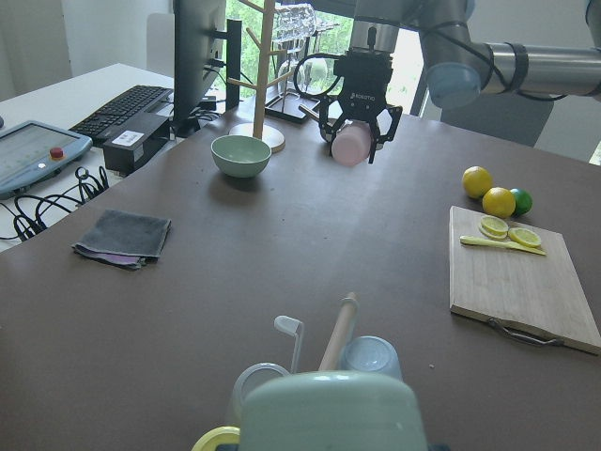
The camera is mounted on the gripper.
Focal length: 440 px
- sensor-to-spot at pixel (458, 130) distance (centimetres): 141
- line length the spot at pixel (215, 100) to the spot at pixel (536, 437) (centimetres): 127
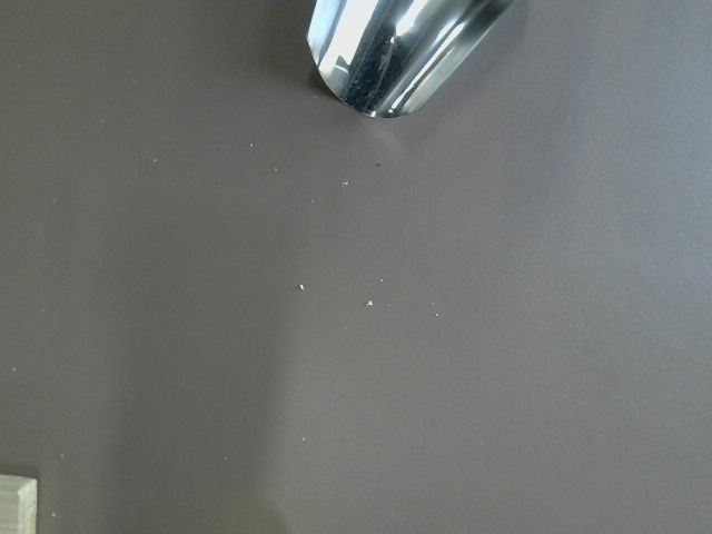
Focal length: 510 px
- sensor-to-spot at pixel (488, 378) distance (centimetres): 29
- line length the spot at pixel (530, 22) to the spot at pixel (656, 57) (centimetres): 7
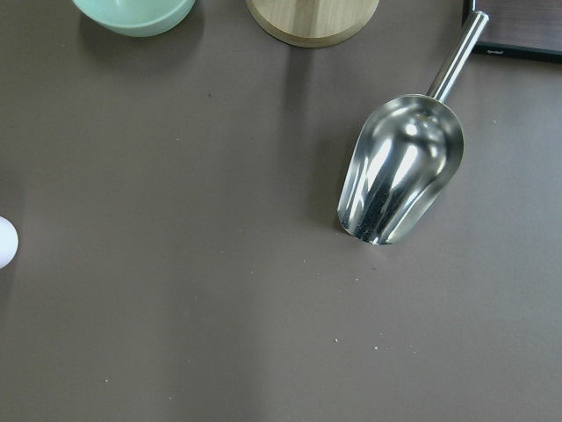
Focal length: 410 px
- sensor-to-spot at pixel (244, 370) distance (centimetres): 40
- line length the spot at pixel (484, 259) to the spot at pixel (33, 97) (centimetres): 50
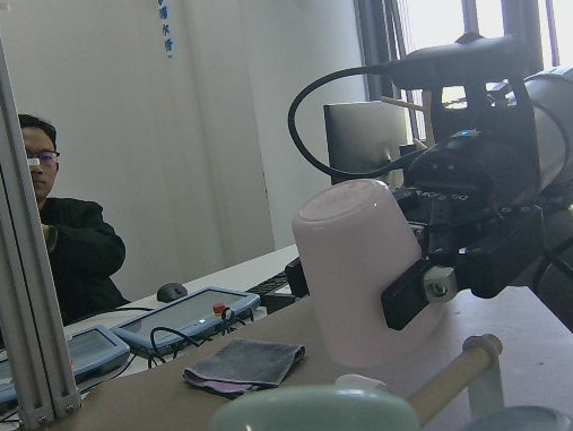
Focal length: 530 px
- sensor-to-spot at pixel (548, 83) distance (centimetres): 40
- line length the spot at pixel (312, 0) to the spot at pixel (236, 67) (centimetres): 67
